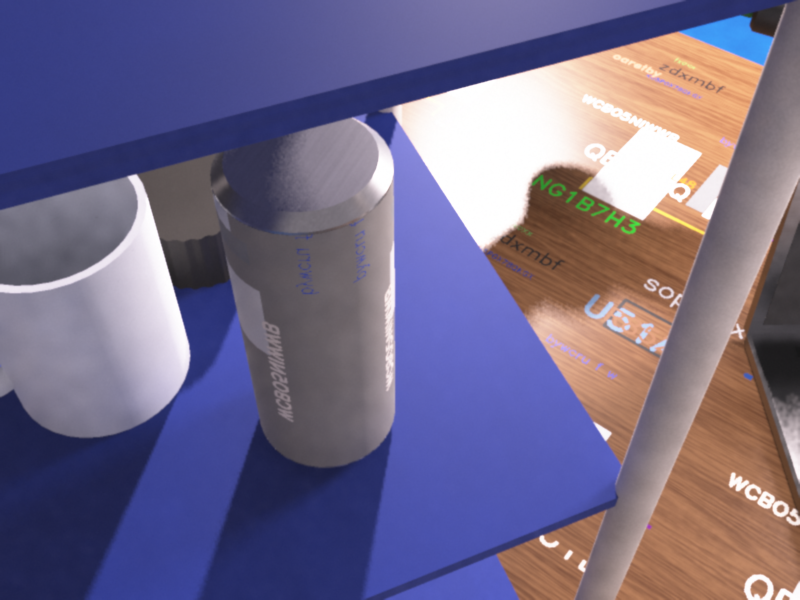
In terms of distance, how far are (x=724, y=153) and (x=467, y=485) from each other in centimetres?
55.6

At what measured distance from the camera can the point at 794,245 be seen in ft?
2.004

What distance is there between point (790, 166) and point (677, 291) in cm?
50.3

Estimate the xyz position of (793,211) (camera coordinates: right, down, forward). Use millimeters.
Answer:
(249, -56, 593)

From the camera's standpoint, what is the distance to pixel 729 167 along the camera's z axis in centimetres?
22.9

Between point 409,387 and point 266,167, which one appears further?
point 409,387

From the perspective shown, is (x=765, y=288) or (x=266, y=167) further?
(x=765, y=288)

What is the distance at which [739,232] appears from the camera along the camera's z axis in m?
0.235

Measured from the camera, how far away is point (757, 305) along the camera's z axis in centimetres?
64.6

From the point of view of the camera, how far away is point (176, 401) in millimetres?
375

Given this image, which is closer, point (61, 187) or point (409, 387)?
point (61, 187)

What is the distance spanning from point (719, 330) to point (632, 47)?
0.703m

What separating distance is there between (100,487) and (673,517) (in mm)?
373

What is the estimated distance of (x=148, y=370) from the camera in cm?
35.3

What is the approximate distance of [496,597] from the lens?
0.545 metres

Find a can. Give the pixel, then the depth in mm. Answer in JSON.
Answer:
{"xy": [314, 285], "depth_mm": 272}

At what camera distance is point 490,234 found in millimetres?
743

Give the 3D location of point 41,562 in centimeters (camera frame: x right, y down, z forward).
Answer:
(-12.7, 9.3, 33.1)
